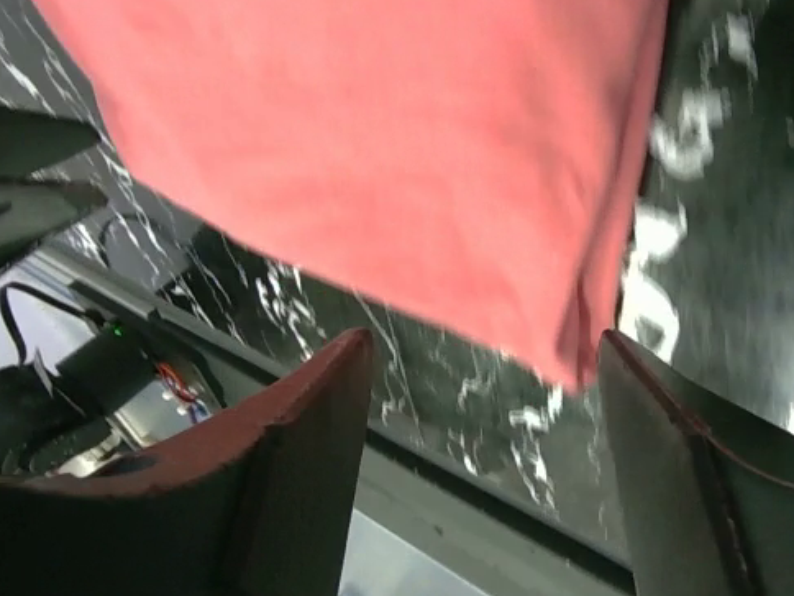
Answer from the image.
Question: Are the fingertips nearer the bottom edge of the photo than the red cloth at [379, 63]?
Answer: yes

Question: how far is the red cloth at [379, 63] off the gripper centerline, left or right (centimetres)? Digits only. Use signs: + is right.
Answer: -3.0

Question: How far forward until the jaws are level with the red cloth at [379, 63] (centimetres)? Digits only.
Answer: 8.2

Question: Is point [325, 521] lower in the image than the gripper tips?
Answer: yes

